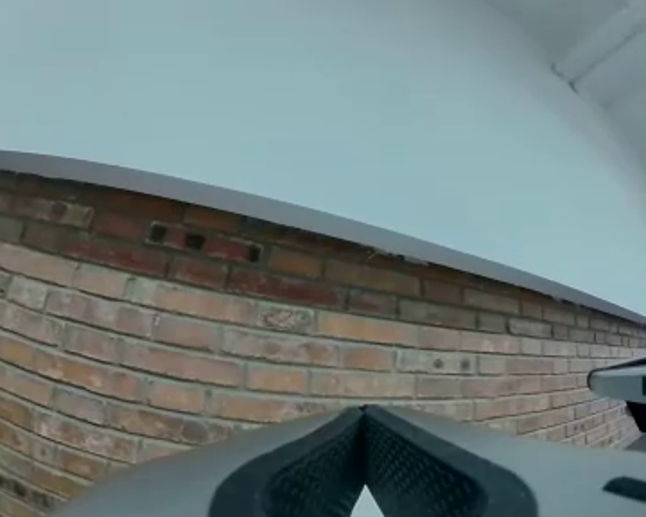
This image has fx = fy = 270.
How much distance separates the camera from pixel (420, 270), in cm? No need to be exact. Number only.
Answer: 63
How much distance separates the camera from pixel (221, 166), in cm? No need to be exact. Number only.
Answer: 43
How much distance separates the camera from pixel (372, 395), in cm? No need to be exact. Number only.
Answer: 52
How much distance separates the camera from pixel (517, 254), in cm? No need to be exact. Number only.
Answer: 55
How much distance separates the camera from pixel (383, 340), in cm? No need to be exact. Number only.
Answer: 56
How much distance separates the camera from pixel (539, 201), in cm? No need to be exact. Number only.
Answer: 64
